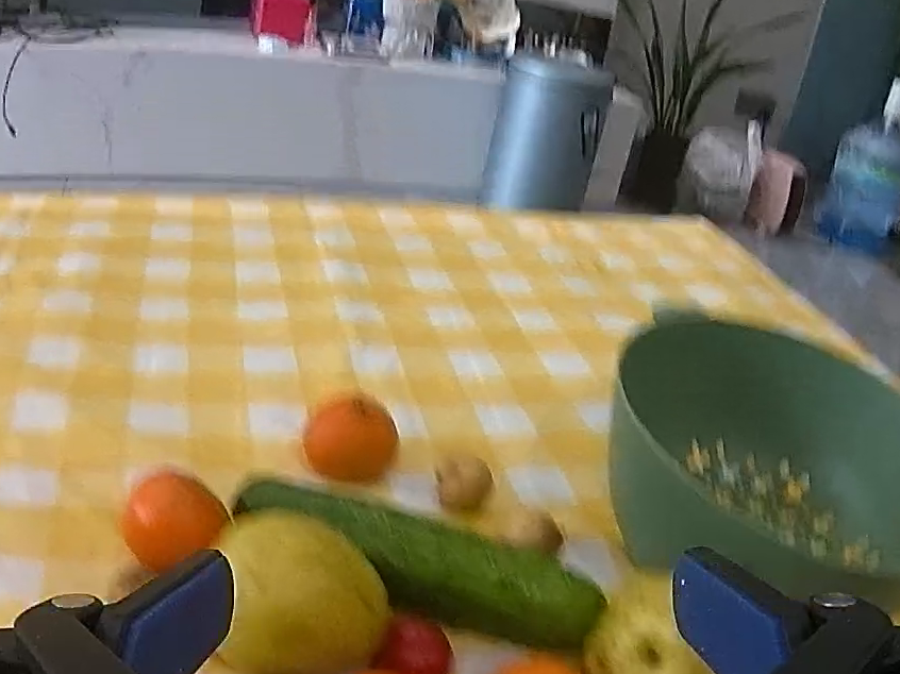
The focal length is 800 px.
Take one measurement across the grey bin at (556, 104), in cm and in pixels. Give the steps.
True size ~ 24.0 cm
Edges: (495, 125), (597, 149)
Size in the image = sqrt((597 - 495)**2 + (149 - 125)**2) = 105 px
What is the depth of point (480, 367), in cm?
48.1
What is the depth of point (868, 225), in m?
2.323
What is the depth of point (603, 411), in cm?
46.5
